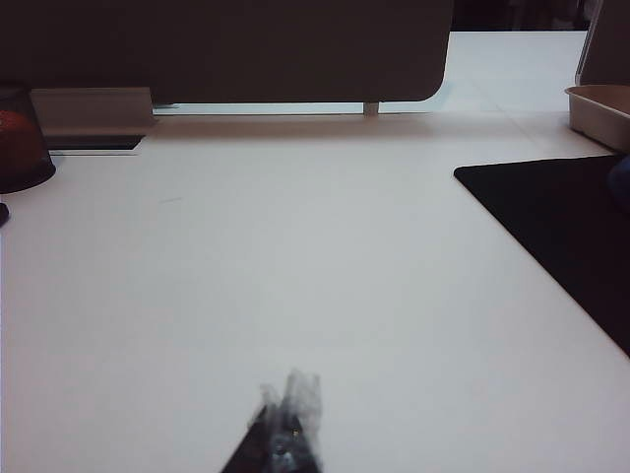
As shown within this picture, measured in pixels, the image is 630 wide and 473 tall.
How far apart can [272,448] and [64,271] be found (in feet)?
0.801

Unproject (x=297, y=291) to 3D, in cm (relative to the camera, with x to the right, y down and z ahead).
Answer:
(-1.8, 4.4, 34.7)

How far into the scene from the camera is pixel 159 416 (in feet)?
0.839

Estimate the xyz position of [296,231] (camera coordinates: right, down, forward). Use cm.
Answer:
(-2.2, -0.4, 42.0)

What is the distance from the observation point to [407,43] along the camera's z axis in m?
0.635

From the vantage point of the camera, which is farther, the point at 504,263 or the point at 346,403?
the point at 504,263

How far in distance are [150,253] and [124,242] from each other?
0.111 feet

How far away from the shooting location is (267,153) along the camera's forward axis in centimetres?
57.9

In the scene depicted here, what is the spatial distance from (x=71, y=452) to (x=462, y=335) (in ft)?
0.799

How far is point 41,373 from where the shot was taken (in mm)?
282

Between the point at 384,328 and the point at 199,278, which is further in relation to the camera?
the point at 199,278

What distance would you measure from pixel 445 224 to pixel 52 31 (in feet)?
1.924

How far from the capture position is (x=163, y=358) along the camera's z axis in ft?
0.959

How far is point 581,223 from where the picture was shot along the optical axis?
0.423 m

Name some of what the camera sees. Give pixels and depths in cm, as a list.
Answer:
- tan tray [600,110]: 57.3 cm

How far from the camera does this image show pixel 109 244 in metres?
0.404

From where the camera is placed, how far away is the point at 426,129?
0.646 meters
